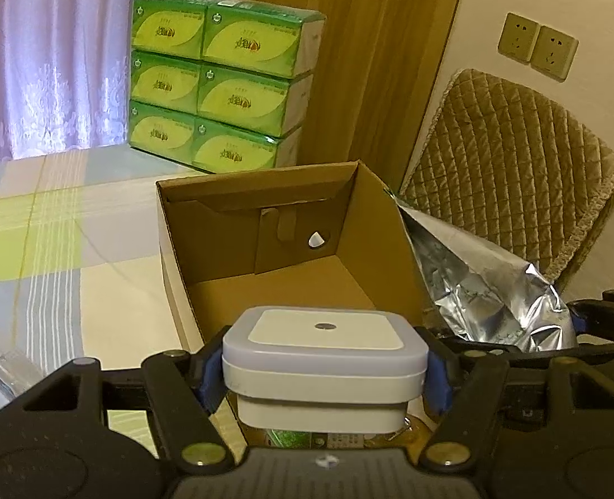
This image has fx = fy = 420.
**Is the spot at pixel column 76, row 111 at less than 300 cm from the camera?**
Yep.

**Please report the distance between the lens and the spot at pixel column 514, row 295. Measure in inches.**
7.7 in or so.

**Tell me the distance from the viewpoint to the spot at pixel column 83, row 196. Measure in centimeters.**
Depth: 51.8 cm.

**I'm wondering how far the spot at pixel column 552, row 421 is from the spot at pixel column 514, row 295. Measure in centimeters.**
Around 14.7 cm.

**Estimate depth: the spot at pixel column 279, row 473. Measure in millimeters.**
Approximately 58 mm.

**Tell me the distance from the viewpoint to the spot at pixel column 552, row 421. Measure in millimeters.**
Around 62 mm.

